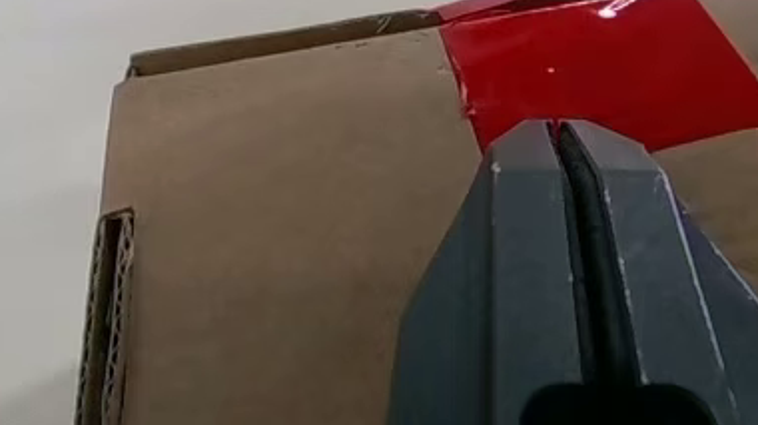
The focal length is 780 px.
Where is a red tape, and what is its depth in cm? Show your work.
Position in the image: (635, 62)
Endpoints: (460, 95), (726, 39)
Size in pixels = √((726 - 460)² + (95 - 39)²) = 272 px
Actual size ≈ 4.5 cm
Depth = focal length · actual size / size in pixels = 780 · 4.5 / 272 = 12.9 cm
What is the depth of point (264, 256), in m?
0.103
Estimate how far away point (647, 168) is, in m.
0.076
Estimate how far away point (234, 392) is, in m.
0.090
